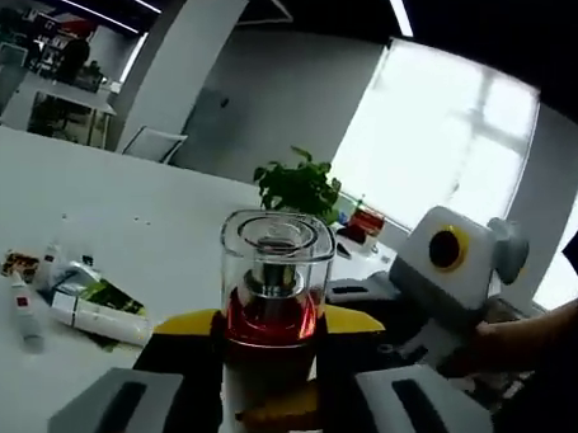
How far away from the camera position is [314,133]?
2.75 meters

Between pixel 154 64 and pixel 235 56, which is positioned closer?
pixel 154 64

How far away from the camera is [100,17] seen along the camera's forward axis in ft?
11.45

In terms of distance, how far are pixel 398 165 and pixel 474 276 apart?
8.072ft

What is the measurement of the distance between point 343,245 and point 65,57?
4.45 meters

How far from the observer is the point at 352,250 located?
1352mm

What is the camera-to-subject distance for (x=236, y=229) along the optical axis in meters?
0.09

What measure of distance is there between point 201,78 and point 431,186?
2766 mm

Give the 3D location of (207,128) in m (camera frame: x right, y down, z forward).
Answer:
(-1.142, -1.221, 3.509)

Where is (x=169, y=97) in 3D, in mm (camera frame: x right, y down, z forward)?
(-1334, -1315, 2573)

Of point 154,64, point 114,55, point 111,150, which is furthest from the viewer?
point 114,55

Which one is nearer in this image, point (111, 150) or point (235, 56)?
point (111, 150)

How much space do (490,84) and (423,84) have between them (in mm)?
743

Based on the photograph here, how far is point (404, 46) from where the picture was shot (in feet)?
7.47

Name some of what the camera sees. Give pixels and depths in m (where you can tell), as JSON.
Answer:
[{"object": "cap", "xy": [277, 252], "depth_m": 0.086}, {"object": "green potted plant", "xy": [296, 187], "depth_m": 1.034}, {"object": "red band", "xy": [22, 302]}, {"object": "green label", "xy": [122, 296], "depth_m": 0.365}]

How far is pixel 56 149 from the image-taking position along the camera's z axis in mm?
670

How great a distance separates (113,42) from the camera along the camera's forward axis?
4.12m

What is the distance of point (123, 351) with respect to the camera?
0.28 m
